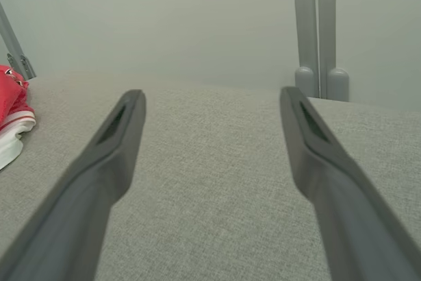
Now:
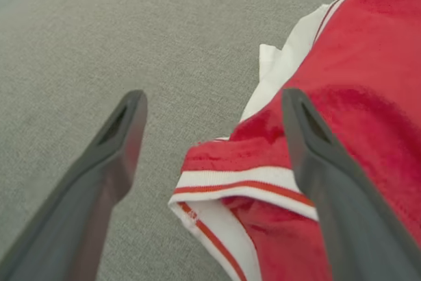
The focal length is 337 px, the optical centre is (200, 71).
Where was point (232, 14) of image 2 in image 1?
hidden
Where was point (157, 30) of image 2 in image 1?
[27, 191]
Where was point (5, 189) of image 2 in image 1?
out of view
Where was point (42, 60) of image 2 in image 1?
out of view
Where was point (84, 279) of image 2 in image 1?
on the gripper
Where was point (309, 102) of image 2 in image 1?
on the gripper
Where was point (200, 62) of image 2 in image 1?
hidden
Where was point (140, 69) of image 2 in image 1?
out of view
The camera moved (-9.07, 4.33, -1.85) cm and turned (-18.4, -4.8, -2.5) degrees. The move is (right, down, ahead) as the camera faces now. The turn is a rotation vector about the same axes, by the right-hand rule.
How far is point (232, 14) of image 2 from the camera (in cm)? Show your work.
Match in image 1: hidden, so can't triangulate
Depth ≈ 35.4 cm
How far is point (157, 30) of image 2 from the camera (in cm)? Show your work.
Match in image 1: (27, 191)
Lens distortion: small
Without the rotation = (27, 191) rotated by (18.4, 4.8, 2.5) degrees = (67, 70)
Parallax in x = 67 − 157 = -90 px
Pixels from centre = 67 − 200 = -133 px
Depth = (focal length × move right − pixels from centre × move ahead) ÷ parallax = (337 × (-9.07) − (-133) × (-1.85)) ÷ (-90) = (-3056.59 − 246.05) ÷ (-90) = -3302.64 ÷ (-90) = 36.7 cm
